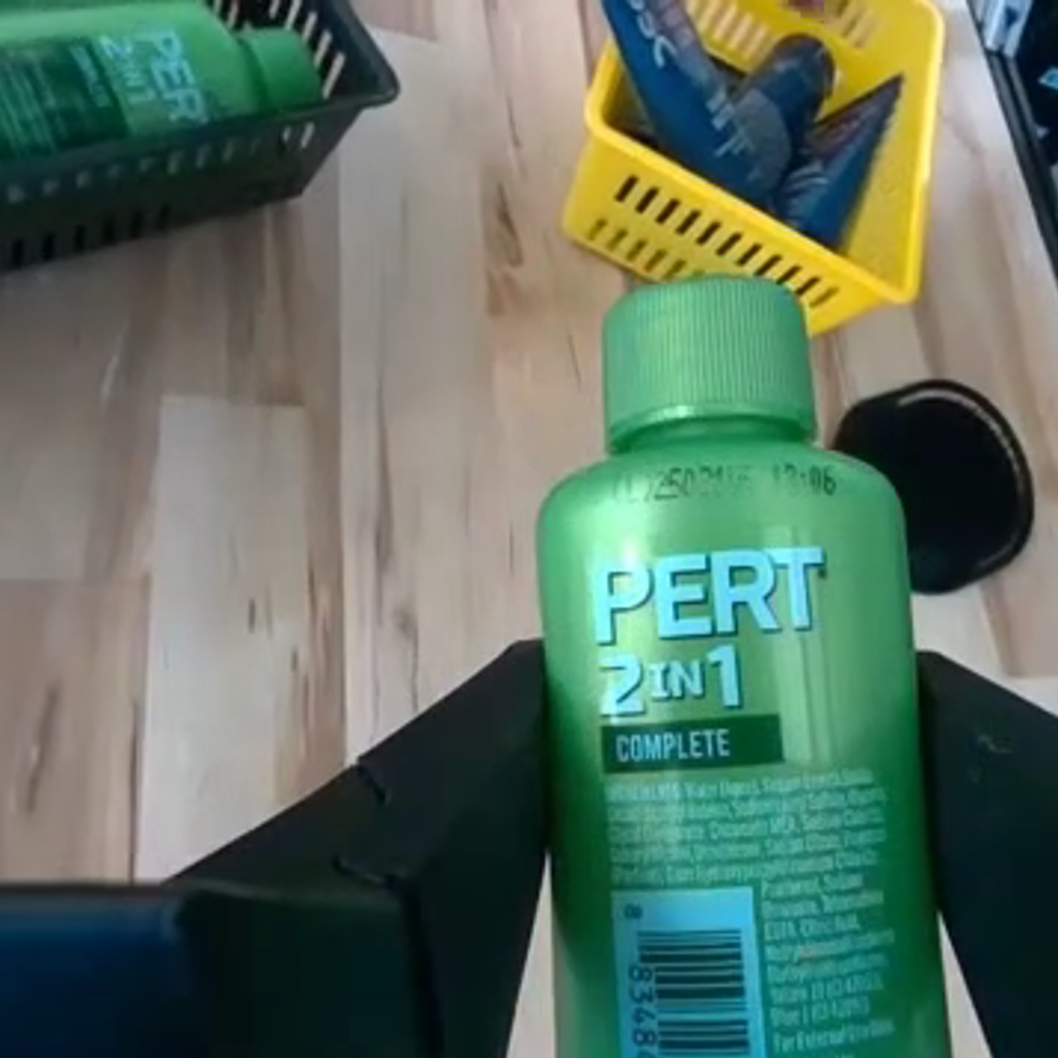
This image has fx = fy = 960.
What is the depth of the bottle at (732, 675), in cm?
9.2
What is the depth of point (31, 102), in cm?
19.9
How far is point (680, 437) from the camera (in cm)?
9.5
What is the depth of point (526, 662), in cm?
10.1
